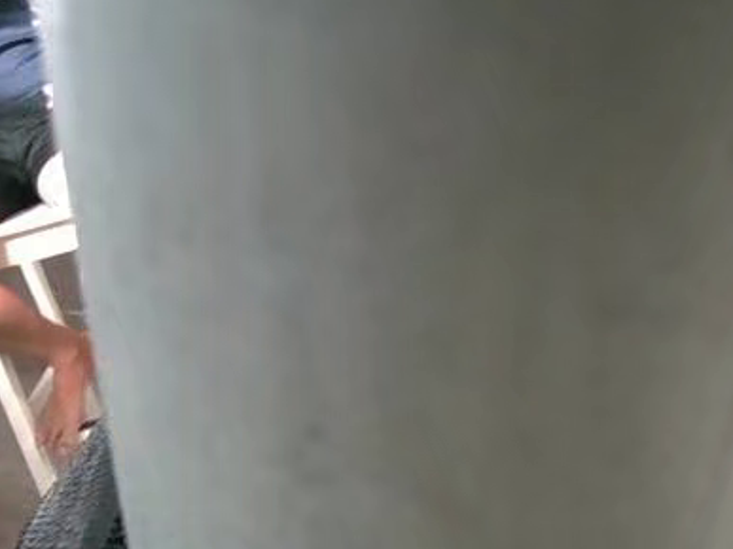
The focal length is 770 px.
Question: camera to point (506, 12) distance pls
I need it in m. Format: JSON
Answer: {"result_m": 0.042}

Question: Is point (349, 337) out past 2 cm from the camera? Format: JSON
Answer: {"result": true}

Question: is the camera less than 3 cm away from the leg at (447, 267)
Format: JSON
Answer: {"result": false}

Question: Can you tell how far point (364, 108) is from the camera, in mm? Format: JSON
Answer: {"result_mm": 44}

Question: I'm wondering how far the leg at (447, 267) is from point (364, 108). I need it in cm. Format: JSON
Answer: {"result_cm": 1.1}

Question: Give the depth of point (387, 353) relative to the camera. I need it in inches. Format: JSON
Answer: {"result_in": 2.0}

